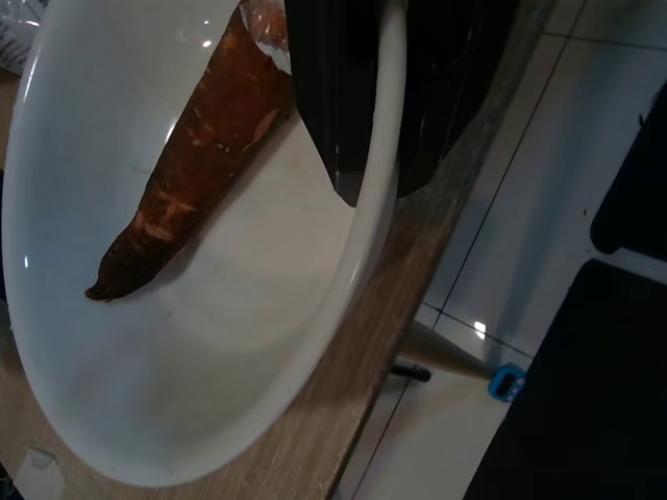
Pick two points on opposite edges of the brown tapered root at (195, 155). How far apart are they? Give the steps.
Actual span ≈ 2.3 cm
Opposite edges: (168, 141), (238, 178)
Span in the image = √((238 − 168)² + (178 − 141)²) = 79 px
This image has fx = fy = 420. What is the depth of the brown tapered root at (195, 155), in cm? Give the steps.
Depth = focal length × actual span / span in the image = 420 × 2.3 / 79 = 12.2 cm
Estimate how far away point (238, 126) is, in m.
0.123
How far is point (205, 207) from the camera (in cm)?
13.9
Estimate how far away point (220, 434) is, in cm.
8.5
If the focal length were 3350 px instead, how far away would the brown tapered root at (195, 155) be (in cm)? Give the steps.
Depth = focal length × actual span / span in the image = 3350 × 2.3 / 79 = 97.5 cm
